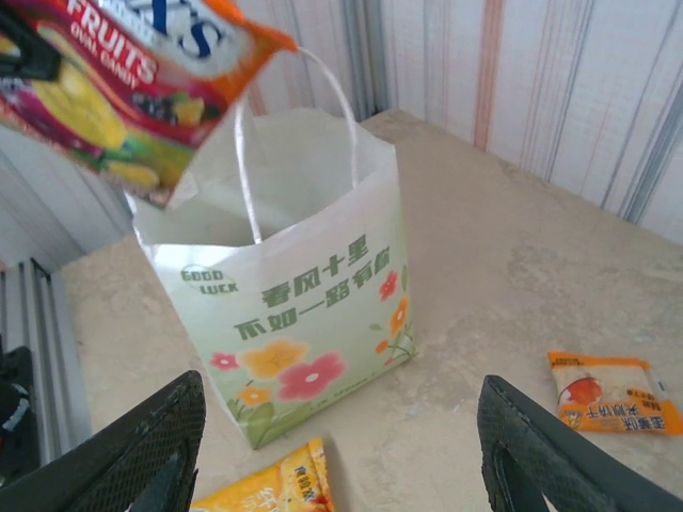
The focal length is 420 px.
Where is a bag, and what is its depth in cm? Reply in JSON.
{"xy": [297, 315], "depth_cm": 31.1}
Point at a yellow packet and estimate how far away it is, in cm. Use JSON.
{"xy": [608, 395], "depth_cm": 39.5}
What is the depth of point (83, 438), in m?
0.470
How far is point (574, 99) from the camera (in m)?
0.549
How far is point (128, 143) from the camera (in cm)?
23.1
